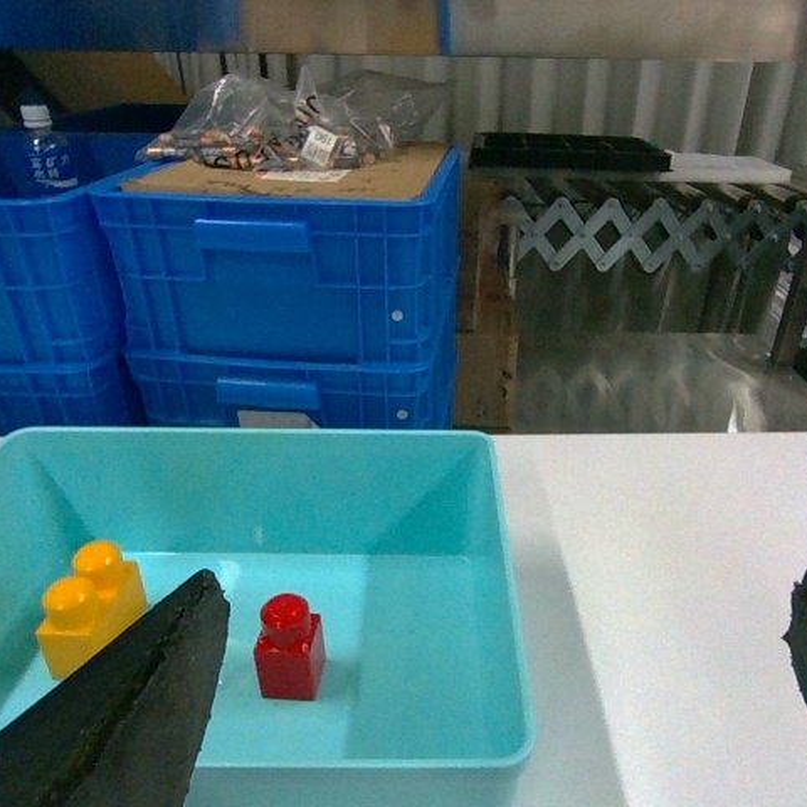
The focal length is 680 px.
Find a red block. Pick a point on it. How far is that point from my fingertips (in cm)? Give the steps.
Where the fingertips would meet: at (498, 572), depth ≈ 10.1 cm
Red block: at (290, 648), depth ≈ 35.7 cm
Forward = object depth − fingertip depth = 35.7 − 10.1 = 25.6 cm
Right of the fingertips ≈ -8.7 cm
Down from the fingertips ≈ 9.8 cm
Straight-line distance = √(forward² + right² + down²) = √(25.6² + (-8.7)² + 9.8²) = 28.8 cm
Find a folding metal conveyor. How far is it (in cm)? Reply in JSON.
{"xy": [646, 229], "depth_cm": 150.3}
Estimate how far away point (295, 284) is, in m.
0.62
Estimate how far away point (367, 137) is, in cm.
82.3
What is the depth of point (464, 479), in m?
0.45
